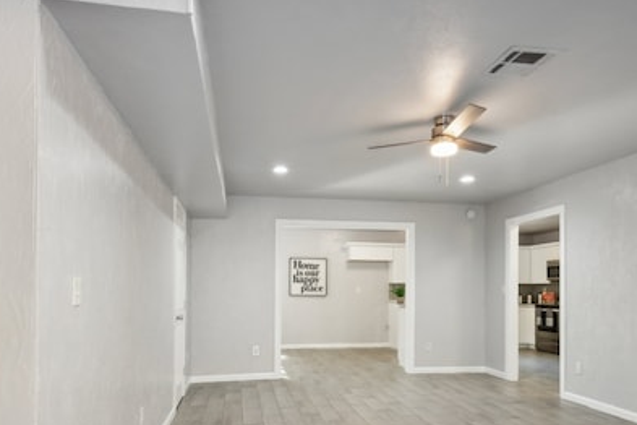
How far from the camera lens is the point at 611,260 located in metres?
4.25

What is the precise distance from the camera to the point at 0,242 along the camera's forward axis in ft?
4.44

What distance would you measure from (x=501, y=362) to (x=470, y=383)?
718mm

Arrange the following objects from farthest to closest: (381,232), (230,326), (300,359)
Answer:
(381,232) > (300,359) > (230,326)

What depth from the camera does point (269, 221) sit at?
5856 mm

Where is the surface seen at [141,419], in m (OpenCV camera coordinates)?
(-1.15, 1.35, 2.73)

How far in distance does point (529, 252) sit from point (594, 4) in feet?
25.3

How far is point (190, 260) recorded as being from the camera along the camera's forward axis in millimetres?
5552

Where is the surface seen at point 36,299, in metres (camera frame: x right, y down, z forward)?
(-0.88, 0.28, 1.34)

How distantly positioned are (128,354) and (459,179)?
3859mm

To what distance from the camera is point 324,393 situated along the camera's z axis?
15.8ft

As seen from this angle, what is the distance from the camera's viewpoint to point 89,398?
180 cm

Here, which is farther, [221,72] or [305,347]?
[305,347]

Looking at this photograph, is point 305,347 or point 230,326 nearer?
point 230,326

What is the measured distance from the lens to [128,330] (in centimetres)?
248

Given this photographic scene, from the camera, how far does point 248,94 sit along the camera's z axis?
9.24 feet

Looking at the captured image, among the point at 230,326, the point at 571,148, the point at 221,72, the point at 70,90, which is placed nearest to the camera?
the point at 70,90

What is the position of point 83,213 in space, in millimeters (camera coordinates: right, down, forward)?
(-971, 12, 1817)

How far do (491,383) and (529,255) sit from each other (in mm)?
4242

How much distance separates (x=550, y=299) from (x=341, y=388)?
520 centimetres

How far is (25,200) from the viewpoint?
4.51 ft

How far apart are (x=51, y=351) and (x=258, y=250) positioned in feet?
14.2
